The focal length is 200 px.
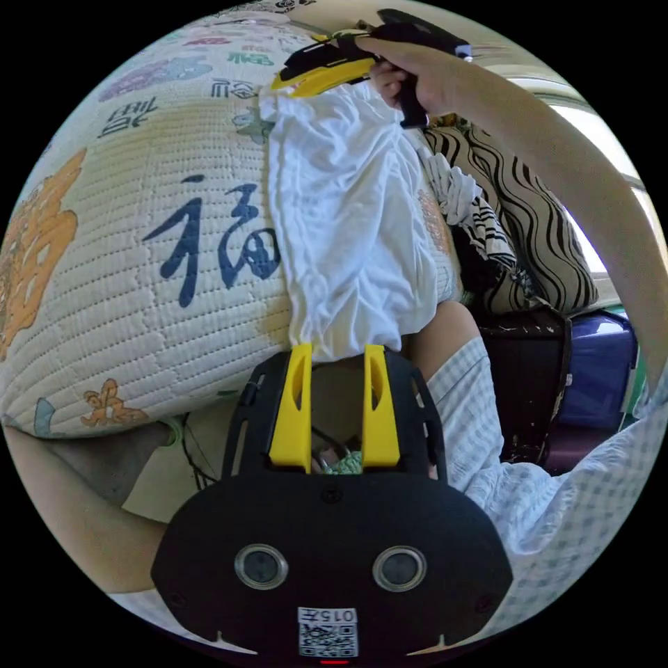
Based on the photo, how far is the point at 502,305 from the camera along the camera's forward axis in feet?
2.862

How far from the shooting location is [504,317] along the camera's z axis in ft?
2.865

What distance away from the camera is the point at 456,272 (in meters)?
0.632

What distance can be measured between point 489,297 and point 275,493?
50.32 inches

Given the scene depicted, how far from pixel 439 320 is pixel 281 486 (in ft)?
1.681

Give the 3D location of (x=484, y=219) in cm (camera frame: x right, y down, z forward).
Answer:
(57.9, -47.9, 54.6)

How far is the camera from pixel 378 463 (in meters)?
0.061

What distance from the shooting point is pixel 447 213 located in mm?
630

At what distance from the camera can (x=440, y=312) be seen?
1.557ft

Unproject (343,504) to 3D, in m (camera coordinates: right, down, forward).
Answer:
(0.002, 0.045, 0.043)

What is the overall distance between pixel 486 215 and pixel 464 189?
0.436 feet

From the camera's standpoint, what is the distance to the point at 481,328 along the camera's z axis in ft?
2.497

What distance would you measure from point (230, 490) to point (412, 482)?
0.183 ft

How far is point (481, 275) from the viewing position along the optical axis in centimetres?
69.5

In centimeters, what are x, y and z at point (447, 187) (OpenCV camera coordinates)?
(44.1, -61.8, 56.5)

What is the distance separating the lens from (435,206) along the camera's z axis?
1.813 ft
